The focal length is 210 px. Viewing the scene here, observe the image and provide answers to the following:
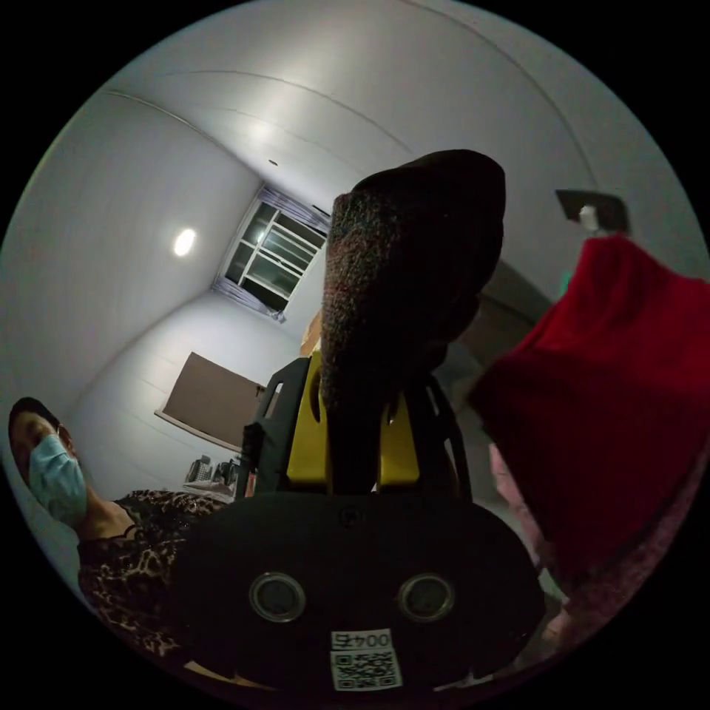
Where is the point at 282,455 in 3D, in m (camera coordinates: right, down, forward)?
(-0.026, 0.032, 0.065)

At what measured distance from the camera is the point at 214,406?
239.2 cm

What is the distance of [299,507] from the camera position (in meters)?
0.046

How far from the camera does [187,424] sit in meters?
2.112

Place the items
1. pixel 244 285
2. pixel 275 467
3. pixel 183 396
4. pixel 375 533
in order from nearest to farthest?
pixel 375 533, pixel 275 467, pixel 183 396, pixel 244 285

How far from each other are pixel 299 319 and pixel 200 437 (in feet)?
12.268

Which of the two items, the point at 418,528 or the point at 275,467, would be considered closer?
the point at 418,528

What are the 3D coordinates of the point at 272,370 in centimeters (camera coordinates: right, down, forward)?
(-162.9, 15.9, 382.5)

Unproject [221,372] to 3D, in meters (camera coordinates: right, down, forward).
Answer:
(-1.898, 0.147, 2.555)

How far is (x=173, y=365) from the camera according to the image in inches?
101.84

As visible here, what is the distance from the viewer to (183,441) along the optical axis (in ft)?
6.488

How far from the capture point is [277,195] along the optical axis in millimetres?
3534

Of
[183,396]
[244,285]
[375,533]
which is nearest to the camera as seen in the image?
[375,533]

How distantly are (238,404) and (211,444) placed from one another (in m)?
0.676

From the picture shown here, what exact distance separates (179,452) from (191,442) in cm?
22.0

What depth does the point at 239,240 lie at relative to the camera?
4003mm

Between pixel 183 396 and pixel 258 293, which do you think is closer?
pixel 183 396

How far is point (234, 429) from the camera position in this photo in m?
2.460

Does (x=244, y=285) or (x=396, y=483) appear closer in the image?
(x=396, y=483)

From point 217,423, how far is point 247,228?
14.262ft

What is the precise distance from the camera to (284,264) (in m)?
4.560

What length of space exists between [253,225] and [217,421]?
4.349 m

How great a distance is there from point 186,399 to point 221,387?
0.536 m
